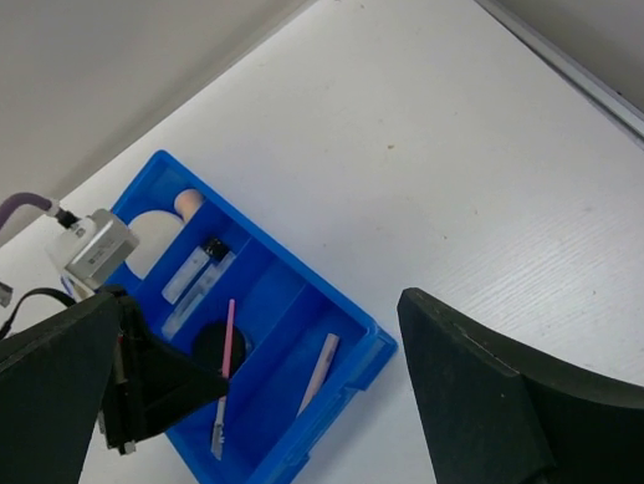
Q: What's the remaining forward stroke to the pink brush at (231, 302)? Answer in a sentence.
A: The fingertips would draw even with the pink brush at (231, 302) after a forward move of 199 millimeters.
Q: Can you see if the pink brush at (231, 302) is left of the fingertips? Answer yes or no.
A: Yes.
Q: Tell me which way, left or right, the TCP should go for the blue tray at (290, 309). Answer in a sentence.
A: With respect to the fingers, the blue tray is located on the right.
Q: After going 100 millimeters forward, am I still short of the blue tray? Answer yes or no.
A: Yes.
